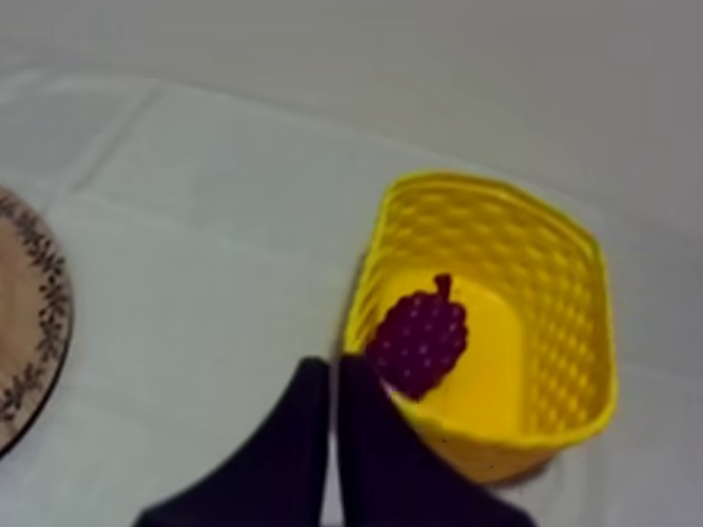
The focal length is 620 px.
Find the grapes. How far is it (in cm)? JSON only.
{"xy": [419, 339], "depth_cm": 42.4}
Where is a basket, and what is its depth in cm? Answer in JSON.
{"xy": [483, 187], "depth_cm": 47.0}
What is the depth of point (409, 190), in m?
0.456
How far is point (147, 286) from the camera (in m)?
0.456
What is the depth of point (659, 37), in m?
0.532
